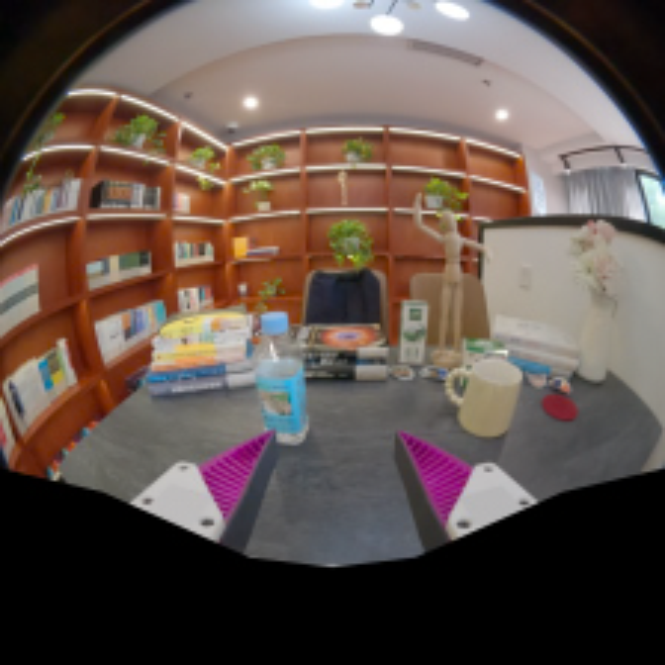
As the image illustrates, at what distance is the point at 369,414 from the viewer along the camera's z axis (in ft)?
1.302

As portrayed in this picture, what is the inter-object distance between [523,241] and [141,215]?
221.5 centimetres

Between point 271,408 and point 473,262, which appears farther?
point 473,262

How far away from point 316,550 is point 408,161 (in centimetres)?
274.4

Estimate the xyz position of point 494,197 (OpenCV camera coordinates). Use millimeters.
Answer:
(1630, -1360, 1990)

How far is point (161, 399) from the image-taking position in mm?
409

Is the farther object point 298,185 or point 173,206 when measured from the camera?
point 298,185

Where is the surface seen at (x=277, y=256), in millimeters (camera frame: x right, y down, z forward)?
(-560, -735, 2456)

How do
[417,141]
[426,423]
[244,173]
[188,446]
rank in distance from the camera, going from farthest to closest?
[244,173], [417,141], [426,423], [188,446]

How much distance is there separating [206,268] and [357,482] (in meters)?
2.649

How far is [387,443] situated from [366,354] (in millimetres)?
213

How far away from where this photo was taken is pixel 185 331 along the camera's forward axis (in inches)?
19.69

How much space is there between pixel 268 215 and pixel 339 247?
2.640ft

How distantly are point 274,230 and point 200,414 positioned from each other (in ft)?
7.922

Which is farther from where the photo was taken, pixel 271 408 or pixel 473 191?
pixel 473 191

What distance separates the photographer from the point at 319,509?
0.742ft

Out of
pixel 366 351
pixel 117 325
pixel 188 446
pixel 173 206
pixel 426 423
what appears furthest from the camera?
pixel 173 206

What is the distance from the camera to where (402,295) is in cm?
246.0

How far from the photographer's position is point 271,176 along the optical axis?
2210 mm

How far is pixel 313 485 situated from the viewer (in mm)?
260

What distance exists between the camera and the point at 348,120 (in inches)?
73.74

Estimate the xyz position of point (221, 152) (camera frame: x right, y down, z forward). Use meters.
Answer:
(-1.232, -1.942, 2.114)

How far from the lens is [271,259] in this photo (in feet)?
8.415
